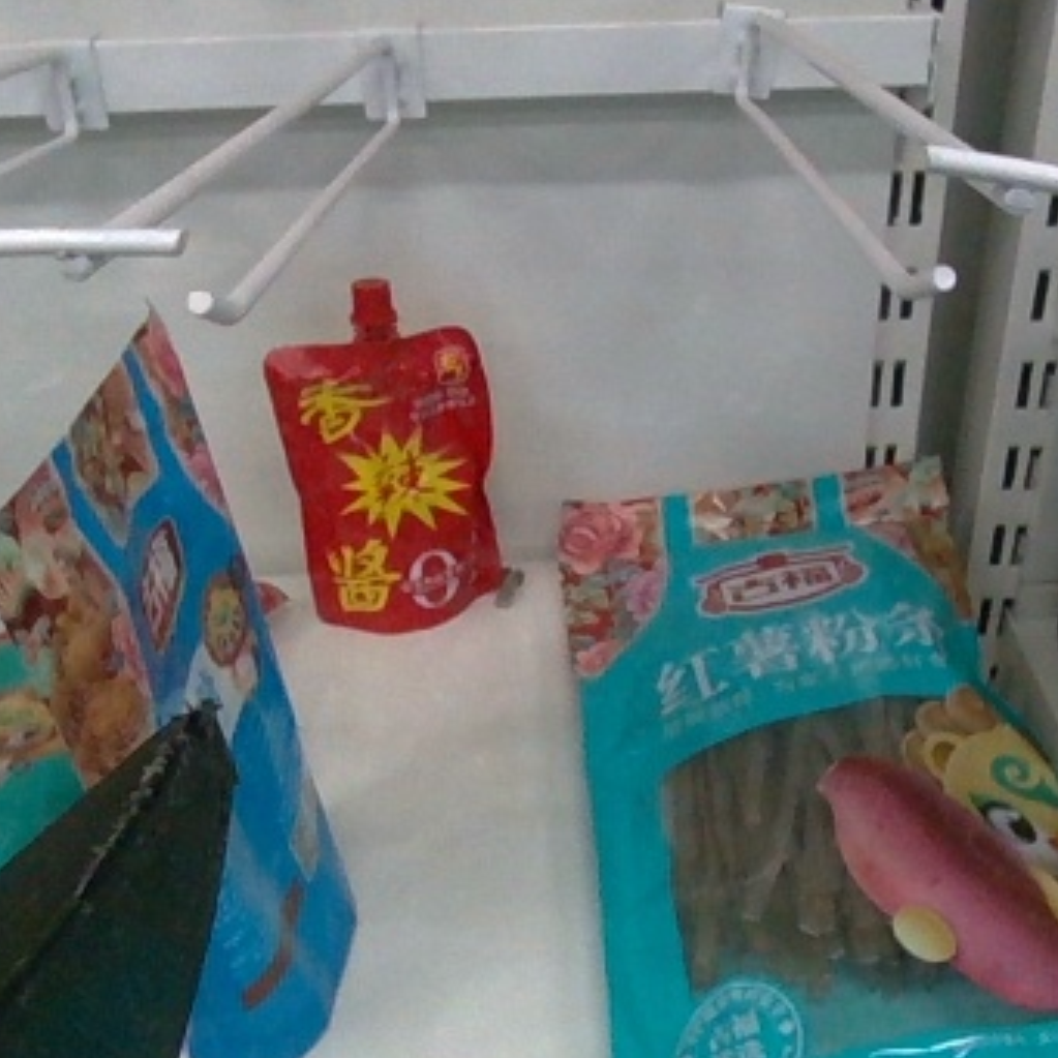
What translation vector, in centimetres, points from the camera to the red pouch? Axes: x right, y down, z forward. (-10.7, -3.0, 57.0)
